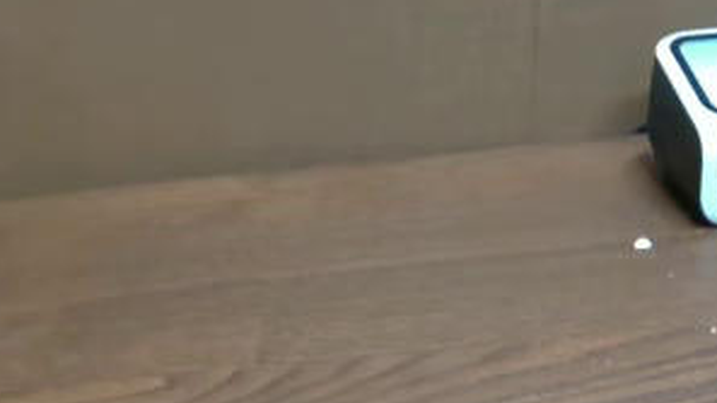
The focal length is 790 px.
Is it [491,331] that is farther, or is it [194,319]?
[194,319]

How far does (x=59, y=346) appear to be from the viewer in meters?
0.427

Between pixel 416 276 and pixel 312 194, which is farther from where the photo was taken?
pixel 312 194

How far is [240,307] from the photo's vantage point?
0.451 meters

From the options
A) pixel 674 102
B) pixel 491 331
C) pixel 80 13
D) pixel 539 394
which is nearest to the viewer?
pixel 539 394

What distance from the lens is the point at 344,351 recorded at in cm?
40.7

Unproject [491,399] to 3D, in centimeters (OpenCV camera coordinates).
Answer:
(6.2, 9.3, 36.4)

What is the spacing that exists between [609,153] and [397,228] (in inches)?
7.55

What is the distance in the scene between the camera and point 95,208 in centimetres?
59.3

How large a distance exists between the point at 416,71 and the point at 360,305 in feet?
0.768

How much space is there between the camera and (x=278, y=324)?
1.418 feet

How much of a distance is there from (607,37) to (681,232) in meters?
0.184

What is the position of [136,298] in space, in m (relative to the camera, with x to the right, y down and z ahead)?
(-0.136, 0.059, 0.470)

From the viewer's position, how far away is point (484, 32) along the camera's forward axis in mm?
602

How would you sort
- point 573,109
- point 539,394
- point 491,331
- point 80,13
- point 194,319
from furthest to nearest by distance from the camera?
point 573,109 > point 80,13 > point 194,319 > point 491,331 > point 539,394

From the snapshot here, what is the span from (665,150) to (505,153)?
119mm

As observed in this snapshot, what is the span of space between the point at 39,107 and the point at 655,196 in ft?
1.509

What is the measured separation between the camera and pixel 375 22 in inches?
23.45

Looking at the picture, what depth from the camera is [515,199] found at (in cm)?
55.0

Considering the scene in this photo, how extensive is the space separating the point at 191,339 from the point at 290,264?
0.091 meters

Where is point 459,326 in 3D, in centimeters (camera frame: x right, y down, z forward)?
(5.4, 6.7, 41.8)

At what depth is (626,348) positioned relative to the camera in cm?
39.1

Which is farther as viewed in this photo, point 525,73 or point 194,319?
point 525,73
